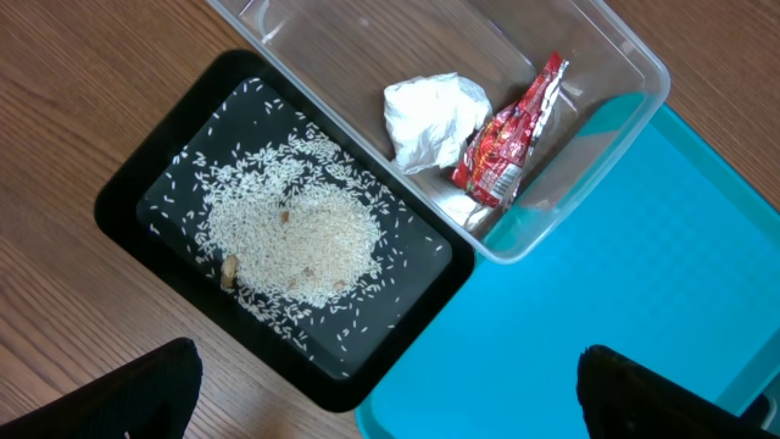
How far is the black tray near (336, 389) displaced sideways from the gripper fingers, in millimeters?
Left 49 mm.
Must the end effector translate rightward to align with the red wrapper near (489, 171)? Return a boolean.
True
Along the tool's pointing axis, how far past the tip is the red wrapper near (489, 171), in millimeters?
About 253 mm.
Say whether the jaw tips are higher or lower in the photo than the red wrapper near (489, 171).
Lower.
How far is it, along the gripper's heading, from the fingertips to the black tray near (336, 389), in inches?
About 7.2 in.
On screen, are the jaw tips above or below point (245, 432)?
Above.
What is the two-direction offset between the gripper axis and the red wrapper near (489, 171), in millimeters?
Right 84 mm; down 39 mm.
